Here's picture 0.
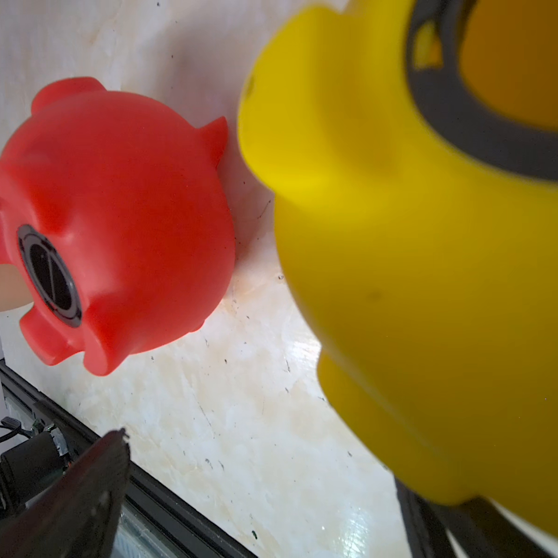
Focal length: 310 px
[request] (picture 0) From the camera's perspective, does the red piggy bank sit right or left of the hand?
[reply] left
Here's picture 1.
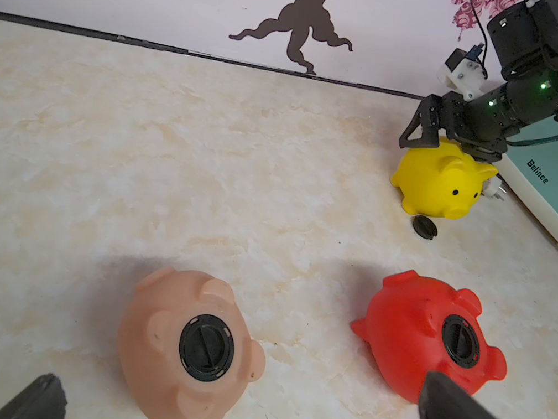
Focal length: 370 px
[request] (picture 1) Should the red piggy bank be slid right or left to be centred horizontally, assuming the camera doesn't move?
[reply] left
